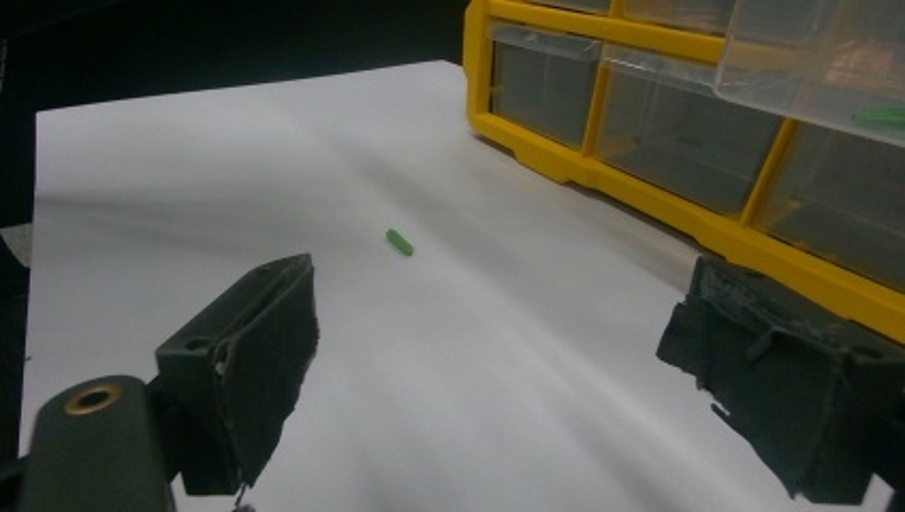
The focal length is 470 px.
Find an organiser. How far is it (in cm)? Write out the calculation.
Location: (684, 139)
Endpoints: (607, 92), (763, 161)
Size in pixels = √((763 - 607)² + (161 - 92)²) = 171 px
Real size ≈ 10.8 cm
Depth = focal length · real size / size in pixels = 470 · 10.8 / 171 = 29.7 cm
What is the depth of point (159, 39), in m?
0.511
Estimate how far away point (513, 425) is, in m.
0.186
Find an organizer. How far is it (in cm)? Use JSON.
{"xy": [592, 99], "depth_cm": 33.0}
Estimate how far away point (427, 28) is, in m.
0.669
